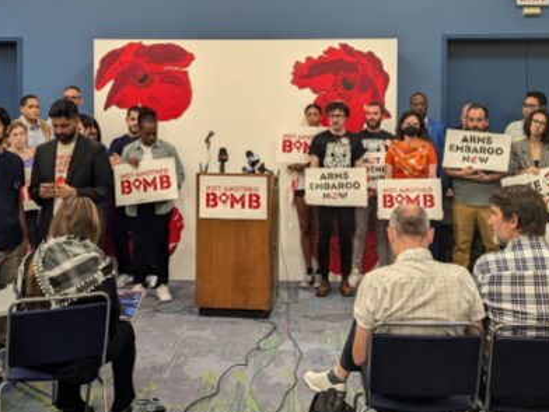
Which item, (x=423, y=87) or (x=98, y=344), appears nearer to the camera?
(x=98, y=344)

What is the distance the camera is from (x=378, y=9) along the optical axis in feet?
24.4

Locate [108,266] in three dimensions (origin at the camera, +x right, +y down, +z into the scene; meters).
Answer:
(-0.84, 0.31, 3.52)

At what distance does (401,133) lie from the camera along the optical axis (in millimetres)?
6343

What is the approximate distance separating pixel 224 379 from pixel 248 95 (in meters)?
3.41

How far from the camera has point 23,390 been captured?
14.3 feet

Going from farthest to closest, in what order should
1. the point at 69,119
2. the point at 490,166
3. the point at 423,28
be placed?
the point at 423,28 > the point at 490,166 > the point at 69,119

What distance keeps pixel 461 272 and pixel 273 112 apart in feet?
13.8

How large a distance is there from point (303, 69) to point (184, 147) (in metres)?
1.48

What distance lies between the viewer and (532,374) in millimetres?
3007

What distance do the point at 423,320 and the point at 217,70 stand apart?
4.65 meters

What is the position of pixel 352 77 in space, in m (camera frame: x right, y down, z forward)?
(0.80, -1.32, 7.04)

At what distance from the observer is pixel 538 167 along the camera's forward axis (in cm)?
635

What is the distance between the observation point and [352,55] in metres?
7.02

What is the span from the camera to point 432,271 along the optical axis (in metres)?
3.10

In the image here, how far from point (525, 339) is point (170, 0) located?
5.80 meters

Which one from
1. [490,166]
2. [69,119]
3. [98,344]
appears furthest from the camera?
[490,166]

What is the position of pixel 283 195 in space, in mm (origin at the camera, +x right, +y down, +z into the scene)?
(90, -114, 7029)

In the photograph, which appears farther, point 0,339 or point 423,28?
point 423,28

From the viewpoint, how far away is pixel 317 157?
639 centimetres

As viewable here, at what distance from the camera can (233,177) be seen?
5.62m

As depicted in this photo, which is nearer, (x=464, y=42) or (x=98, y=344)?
(x=98, y=344)

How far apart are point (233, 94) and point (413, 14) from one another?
2.19 m
